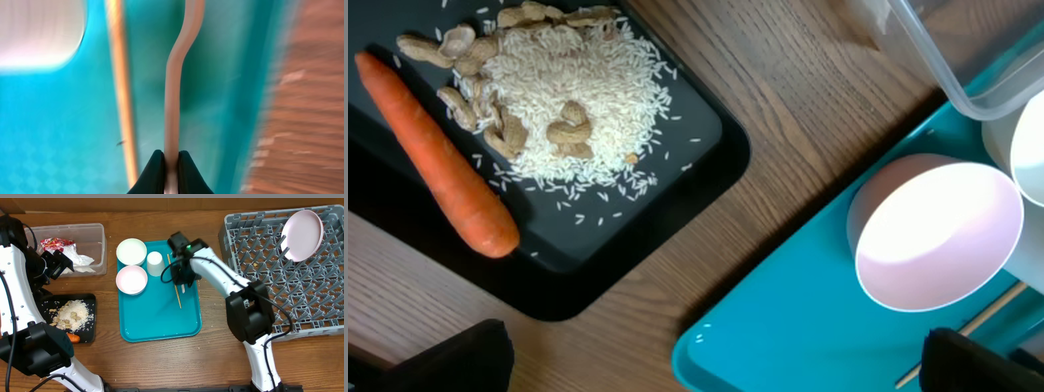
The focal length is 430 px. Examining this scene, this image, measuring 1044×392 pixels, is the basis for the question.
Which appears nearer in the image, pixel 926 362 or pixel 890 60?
pixel 926 362

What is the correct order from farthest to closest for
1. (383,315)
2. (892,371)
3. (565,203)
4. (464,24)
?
1. (892,371)
2. (383,315)
3. (565,203)
4. (464,24)

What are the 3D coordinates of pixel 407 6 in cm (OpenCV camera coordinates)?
(-15.1, -9.9, 23.1)

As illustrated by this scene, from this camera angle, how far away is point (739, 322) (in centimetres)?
36.7

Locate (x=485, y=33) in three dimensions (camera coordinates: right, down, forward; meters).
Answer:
(-0.114, -0.088, 0.239)

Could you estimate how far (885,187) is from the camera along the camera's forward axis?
0.278 meters

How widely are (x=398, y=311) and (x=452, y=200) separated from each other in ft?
0.428

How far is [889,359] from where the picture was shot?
41.2 centimetres

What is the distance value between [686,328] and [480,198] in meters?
0.192

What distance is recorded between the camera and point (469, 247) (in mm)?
292

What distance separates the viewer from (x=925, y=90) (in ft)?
0.933

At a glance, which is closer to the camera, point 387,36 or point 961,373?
point 961,373

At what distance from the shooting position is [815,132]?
0.291 m

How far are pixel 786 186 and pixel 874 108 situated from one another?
0.080 m

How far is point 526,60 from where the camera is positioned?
24.0 cm

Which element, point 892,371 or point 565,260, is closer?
point 565,260

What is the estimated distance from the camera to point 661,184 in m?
0.297

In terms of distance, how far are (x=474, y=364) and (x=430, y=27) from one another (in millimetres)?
219

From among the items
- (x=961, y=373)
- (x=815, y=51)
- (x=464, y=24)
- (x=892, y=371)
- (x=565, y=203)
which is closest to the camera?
(x=961, y=373)

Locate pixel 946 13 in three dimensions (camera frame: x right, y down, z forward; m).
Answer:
(0.158, -0.115, 0.260)

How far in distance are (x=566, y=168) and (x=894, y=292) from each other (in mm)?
252

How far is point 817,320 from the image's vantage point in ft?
1.235

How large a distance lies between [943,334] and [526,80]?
0.232 meters
